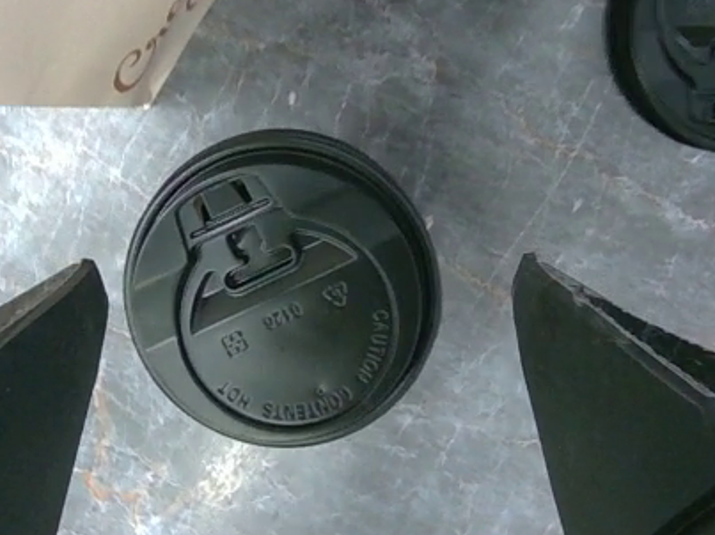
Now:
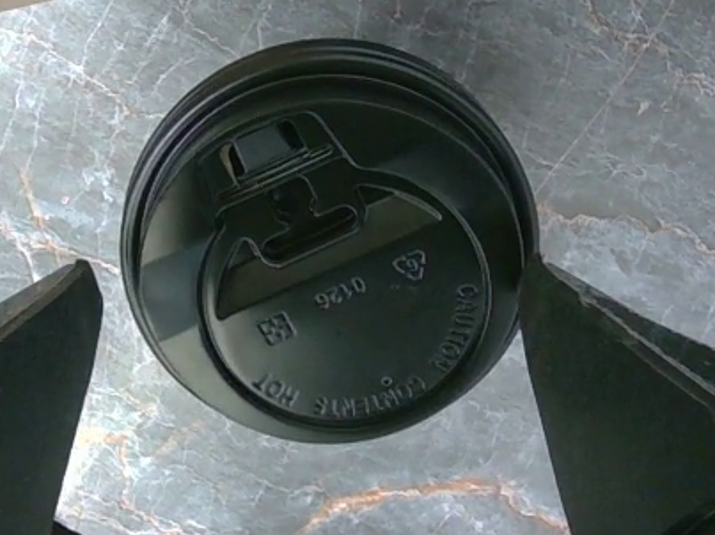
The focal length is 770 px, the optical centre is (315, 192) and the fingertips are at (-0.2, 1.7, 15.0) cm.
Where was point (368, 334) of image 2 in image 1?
[305, 350]
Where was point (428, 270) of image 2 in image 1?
[350, 298]
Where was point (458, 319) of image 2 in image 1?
[375, 340]
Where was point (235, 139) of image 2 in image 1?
[203, 194]
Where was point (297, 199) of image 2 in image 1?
[249, 240]
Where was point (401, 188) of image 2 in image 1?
[326, 233]
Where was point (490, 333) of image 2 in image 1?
[399, 352]
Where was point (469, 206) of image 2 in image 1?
[377, 247]
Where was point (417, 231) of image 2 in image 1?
[340, 267]
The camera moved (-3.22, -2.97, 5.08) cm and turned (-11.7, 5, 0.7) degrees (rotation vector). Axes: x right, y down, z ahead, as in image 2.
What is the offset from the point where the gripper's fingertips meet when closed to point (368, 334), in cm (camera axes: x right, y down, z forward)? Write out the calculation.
Same point in image 1: (305, 350)
Lens distortion: small
Corrected for the turn = (305, 350) rotated by (11.7, -5, -0.7) degrees = (239, 191)
Disparity in y = 191 - 334 = -143 px
Pixels from centre = 191 - 192 = -1 px
Depth = (focal length * move down - pixels from centre * move ahead) / disparity = (770 * (-2.97) - (-1) * 5.08) / (-143) = (-2286.9 - (-5.08)) / (-143) = -2281.82 / (-143) = 16.0 cm
Right of the camera = (x - centre x) * depth / focal length = (368 - 315) * 16.0 / 770 = 1.1 cm
Down from the camera = (y - centre y) * depth / focal length = (334 - 192) * 16.0 / 770 = 3.0 cm
From the fingertips = (right, down, depth) - fingertips = (1.1, 3.0, 16.0) - (-0.2, 1.7, 15.0) = (1.3, 1.3, 1.0) cm
Between the fingers? maybe
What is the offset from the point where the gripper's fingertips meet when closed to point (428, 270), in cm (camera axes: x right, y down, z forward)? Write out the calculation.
Same point in image 1: (350, 298)
Lens distortion: small
Corrected for the turn = (350, 298) rotated by (11.7, -5, -0.7) degrees = (283, 140)
Disparity in x = 283 - 428 = -145 px
Pixels from centre = 283 - 315 = -32 px
Depth = (focal length * move right - pixels from centre * move ahead) / disparity = (770 * (-3.22) - (-32) * 5.08) / (-145) = (-2479.4 - (-162.56)) / (-145) = -2316.84 / (-145) = 16.0 cm
Right of the camera = (x - centre x) * depth / focal length = (428 - 315) * 16.0 / 770 = 2.3 cm
Down from the camera = (y - centre y) * depth / focal length = (270 - 192) * 16.0 / 770 = 1.6 cm
From the fingertips = (right, down, depth) - fingertips = (2.3, 1.6, 16.0) - (-0.2, 1.7, 15.0) = (2.5, -0.1, 1.0) cm
Between the fingers? maybe
